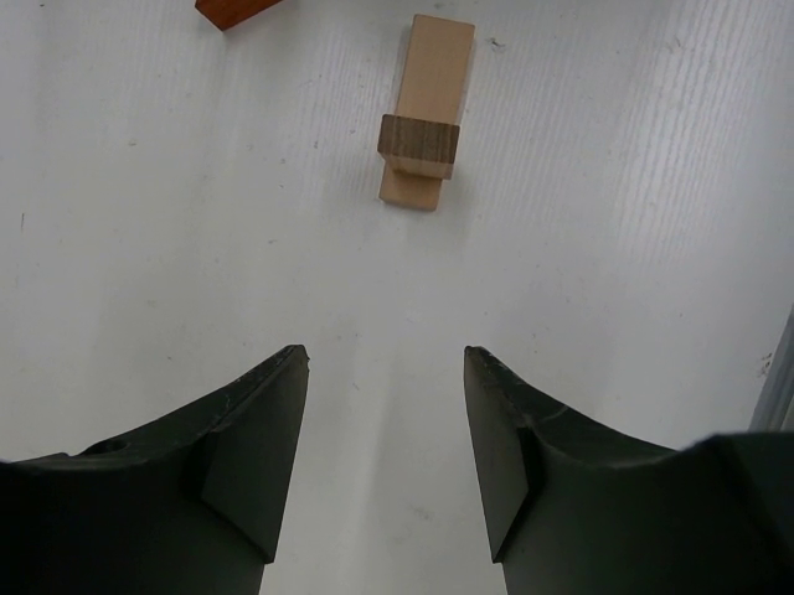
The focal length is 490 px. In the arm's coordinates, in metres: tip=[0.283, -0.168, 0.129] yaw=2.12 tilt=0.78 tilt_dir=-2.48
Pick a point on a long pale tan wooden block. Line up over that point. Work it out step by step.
Long pale tan wooden block: pixel (439, 46)
Going straight down, the gripper lands at: (413, 310)
Gap right in the picture ~ 0.015 m
Gap up in the picture ~ 0.129 m
Picture right, in the arm's axes = (cos(yaw), sin(yaw)) = (cos(2.12), sin(2.12)) = (-0.522, 0.853)
Picture up, in the arm's axes = (-sin(yaw), cos(yaw)) = (-0.853, -0.522)
Move = gap right * picture right + gap up * picture up = 0.015 * (-0.522, 0.853) + 0.129 * (-0.853, -0.522) = (-0.118, -0.055) m
Target = tip + move = (0.283, -0.168) + (-0.118, -0.055) = (0.165, -0.223) m
Length of the move = sqrt((-0.118)**2 + (-0.055)**2) = 0.130 m
Already lined up (within 0.02 m)? 0.130 >= 0.02, so no
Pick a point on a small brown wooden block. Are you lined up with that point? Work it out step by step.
Small brown wooden block: pixel (417, 148)
Going straight down, the gripper lands at: (413, 310)
Gap right in the picture ~ 0.008 m
Gap up in the picture ~ 0.070 m
Picture right, in the arm's axes = (cos(yaw), sin(yaw)) = (cos(2.12), sin(2.12)) = (-0.522, 0.853)
Picture up, in the arm's axes = (-sin(yaw), cos(yaw)) = (-0.853, -0.522)
Move = gap right * picture right + gap up * picture up = 0.008 * (-0.522, 0.853) + 0.070 * (-0.853, -0.522) = (-0.064, -0.030) m
Target = tip + move = (0.283, -0.168) + (-0.064, -0.030) = (0.219, -0.198) m
Length of the move = sqrt((-0.064)**2 + (-0.030)**2) = 0.071 m
Lined up (within 0.02 m)? 0.071 >= 0.02, so no
